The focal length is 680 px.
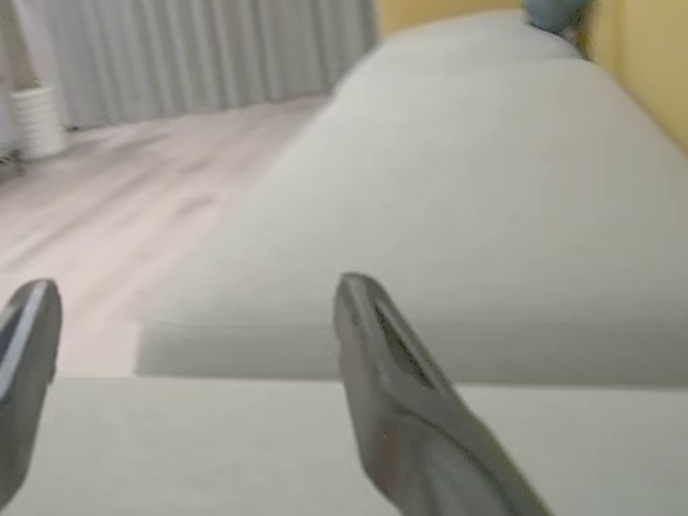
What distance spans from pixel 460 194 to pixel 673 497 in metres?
0.469

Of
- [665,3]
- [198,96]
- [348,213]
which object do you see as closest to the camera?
[348,213]

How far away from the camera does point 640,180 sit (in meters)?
0.754

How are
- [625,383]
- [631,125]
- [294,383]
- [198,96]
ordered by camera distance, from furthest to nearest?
1. [198,96]
2. [631,125]
3. [625,383]
4. [294,383]

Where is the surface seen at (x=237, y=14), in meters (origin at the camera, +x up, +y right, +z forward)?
(1.346, -0.581, 3.703)

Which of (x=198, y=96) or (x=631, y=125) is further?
(x=198, y=96)

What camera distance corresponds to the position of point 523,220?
26.52 inches

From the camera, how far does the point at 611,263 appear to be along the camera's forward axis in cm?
59.3

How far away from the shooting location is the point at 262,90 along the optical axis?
12.615 ft

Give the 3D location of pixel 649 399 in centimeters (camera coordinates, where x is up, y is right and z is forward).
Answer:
(-7.2, 15.2, 38.9)

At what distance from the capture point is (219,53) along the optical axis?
12.456 ft

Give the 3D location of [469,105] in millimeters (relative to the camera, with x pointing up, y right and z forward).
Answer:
(247, 197, 1169)

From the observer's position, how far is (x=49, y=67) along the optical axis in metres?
3.853

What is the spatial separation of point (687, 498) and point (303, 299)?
0.355 metres

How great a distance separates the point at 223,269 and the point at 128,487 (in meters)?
0.354

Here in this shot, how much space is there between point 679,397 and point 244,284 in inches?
14.52

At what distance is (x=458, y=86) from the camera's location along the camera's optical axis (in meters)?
1.329

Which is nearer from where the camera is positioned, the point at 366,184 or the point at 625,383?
the point at 625,383

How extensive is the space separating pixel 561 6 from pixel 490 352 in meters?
1.379

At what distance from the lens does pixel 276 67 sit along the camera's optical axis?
149.19 inches

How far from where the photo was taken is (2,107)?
114.90 inches

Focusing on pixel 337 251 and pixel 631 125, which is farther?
pixel 631 125

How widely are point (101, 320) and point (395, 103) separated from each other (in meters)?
0.760
